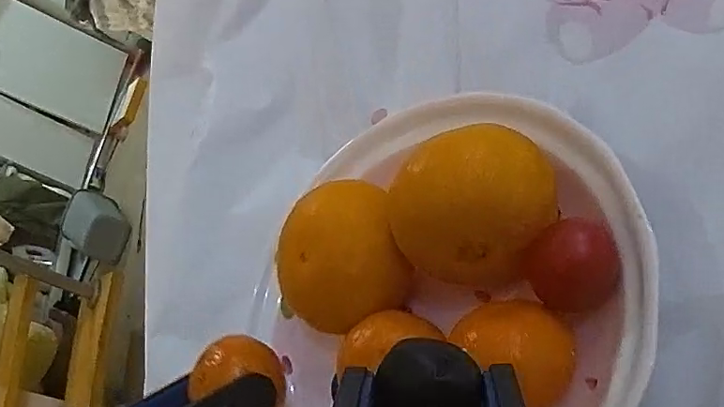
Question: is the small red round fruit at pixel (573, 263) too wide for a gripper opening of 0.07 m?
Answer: No.

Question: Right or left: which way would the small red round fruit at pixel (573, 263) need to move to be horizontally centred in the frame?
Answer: left

